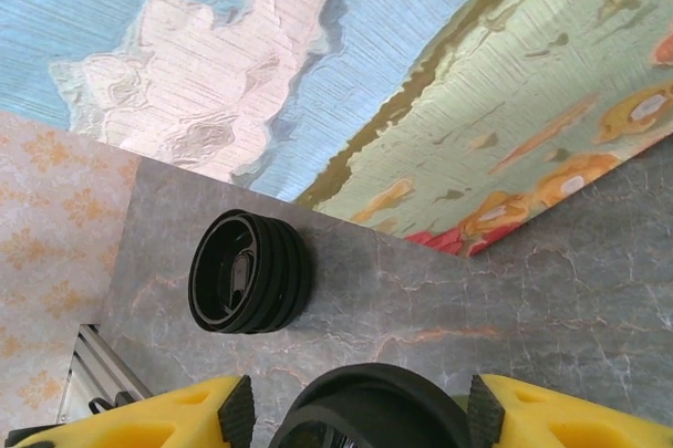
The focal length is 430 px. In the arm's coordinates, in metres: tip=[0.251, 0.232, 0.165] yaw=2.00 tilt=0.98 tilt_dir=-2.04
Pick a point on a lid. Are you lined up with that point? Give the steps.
Lid: at (371, 440)
Going straight down, the gripper lands at: (580, 367)
Offset right in the image ≈ -0.020 m
Offset up in the image ≈ -0.015 m
Image right, in the arm's axes = (cos(yaw), sin(yaw)) = (cos(2.00), sin(2.00)) = (-0.416, 0.909)
Image up, in the arm's axes = (-sin(yaw), cos(yaw)) = (-0.909, -0.416)
Move = offset right × image right + offset up × image up = -0.020 × (-0.416, 0.909) + (-0.015) × (-0.909, -0.416) = (0.022, -0.012) m
Target = tip + move = (0.251, 0.232) + (0.022, -0.012) = (0.273, 0.220) m
Distance to move = √(0.022² + (-0.012)²) = 0.025 m
Lined up (within 0.02 m)? 0.025 ≥ 0.02, so no
